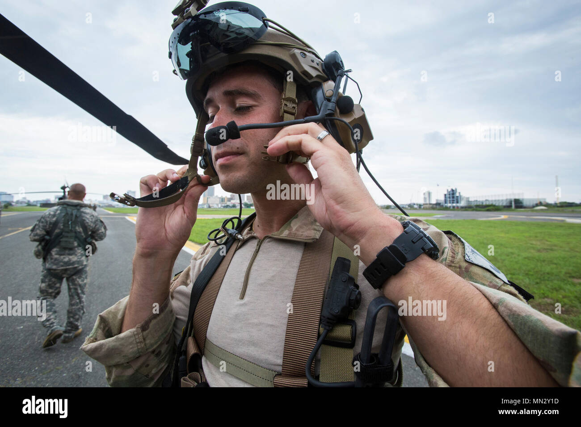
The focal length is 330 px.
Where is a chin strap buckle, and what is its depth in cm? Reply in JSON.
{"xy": [284, 157], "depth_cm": 44.7}
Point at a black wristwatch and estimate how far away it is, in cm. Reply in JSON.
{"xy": [400, 254], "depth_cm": 33.4}
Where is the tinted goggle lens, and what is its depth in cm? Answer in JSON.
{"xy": [211, 37], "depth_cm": 50.5}
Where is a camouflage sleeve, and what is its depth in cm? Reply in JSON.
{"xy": [133, 347], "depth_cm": 45.7}
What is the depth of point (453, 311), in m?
0.314
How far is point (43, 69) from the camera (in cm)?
39.4
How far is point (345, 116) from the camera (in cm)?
49.6
